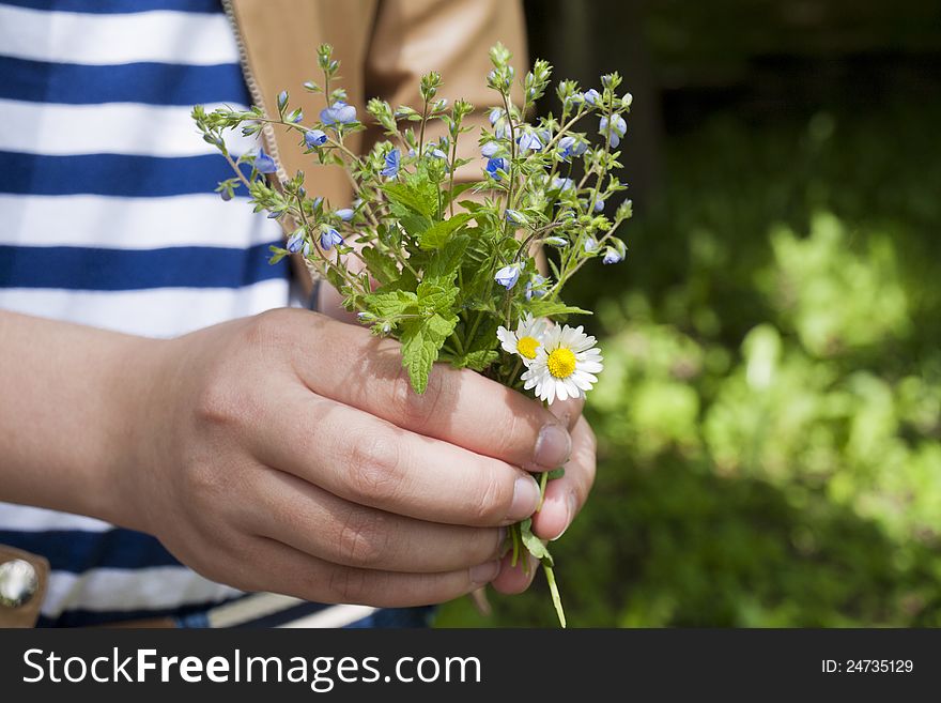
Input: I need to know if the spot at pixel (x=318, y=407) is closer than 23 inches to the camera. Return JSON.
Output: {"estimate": true}
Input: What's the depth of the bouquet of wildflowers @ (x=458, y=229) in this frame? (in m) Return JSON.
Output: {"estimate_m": 0.452}
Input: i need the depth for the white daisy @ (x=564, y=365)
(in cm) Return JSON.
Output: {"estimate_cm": 45.3}
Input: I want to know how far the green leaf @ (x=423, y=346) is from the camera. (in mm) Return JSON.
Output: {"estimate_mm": 434}
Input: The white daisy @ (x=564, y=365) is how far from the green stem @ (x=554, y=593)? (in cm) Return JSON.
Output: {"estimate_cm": 7.4}
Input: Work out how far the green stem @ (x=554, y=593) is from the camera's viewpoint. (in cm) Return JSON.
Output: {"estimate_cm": 47.6}
